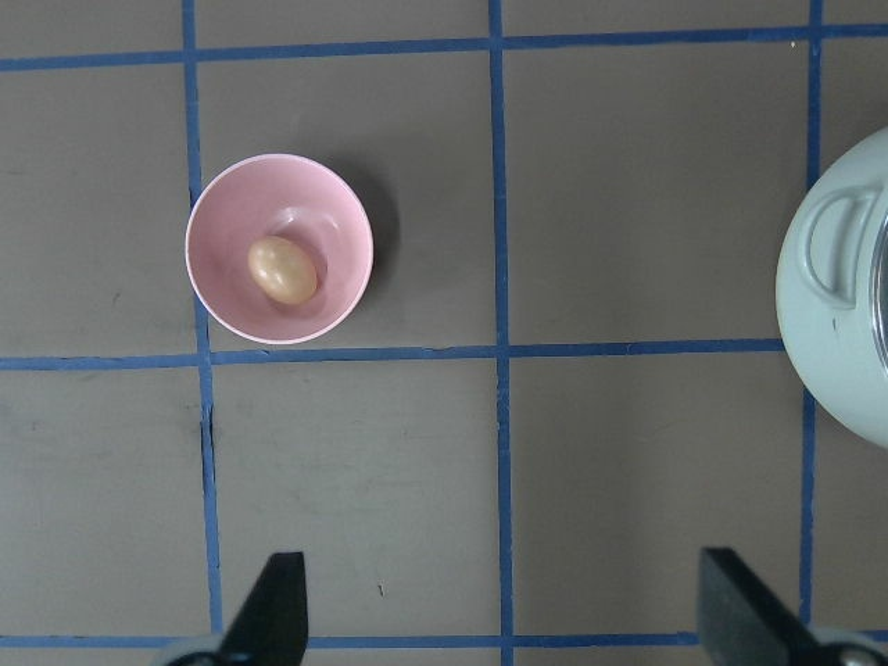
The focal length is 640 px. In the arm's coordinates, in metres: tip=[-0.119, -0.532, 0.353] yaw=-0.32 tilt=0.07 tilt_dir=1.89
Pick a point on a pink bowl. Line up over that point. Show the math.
Pink bowl: at (229, 278)
Where the gripper would land: (482, 384)
Offset right in the picture ~ -0.193 m
Offset up in the picture ~ 0.086 m
Picture right, in the arm's axes = (cos(yaw), sin(yaw)) = (cos(-0.32), sin(-0.32)) = (0.949, -0.315)
Picture up, in the arm's axes = (-sin(yaw), cos(yaw)) = (0.315, 0.949)
Move = offset right * picture right + offset up * picture up = -0.193 * (0.949, -0.315) + 0.086 * (0.315, 0.949) = (-0.156, 0.142) m
New position = tip + move = (-0.119, -0.532) + (-0.156, 0.142) = (-0.275, -0.390) m
Length of the move = sqrt((-0.156)**2 + 0.142**2) = 0.211 m
Lined up before the move (within 0.02 m)? 0.211 >= 0.02, so no
